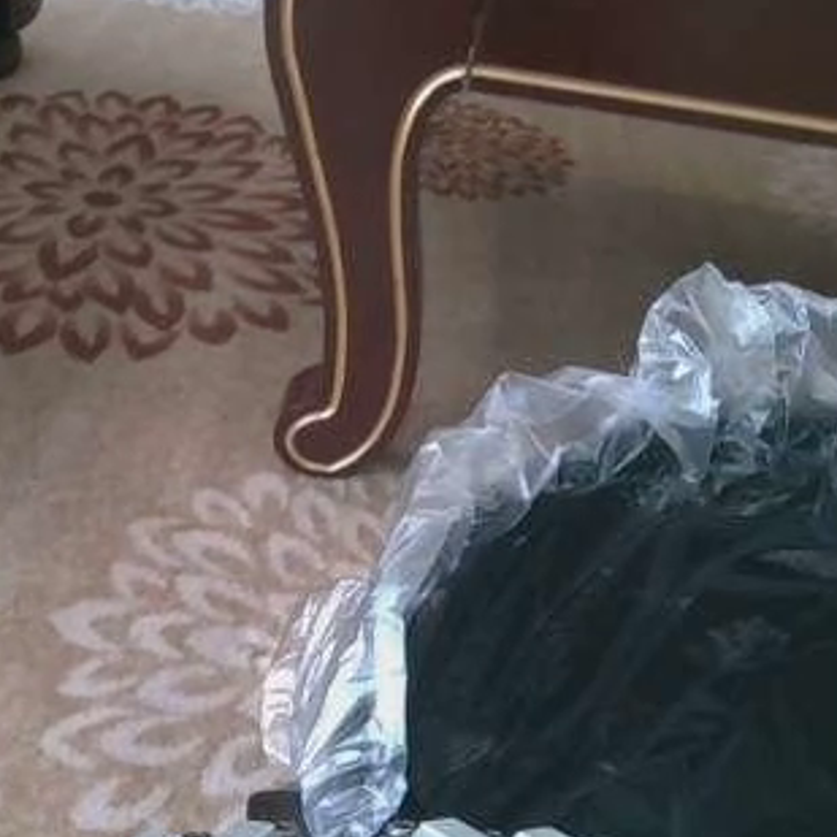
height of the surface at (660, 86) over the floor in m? About 0.321m.
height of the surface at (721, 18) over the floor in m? About 0.360m.
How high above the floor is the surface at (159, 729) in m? About 0.000m.
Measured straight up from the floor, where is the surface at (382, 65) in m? About 0.308m.
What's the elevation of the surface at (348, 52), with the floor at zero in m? About 0.312m.
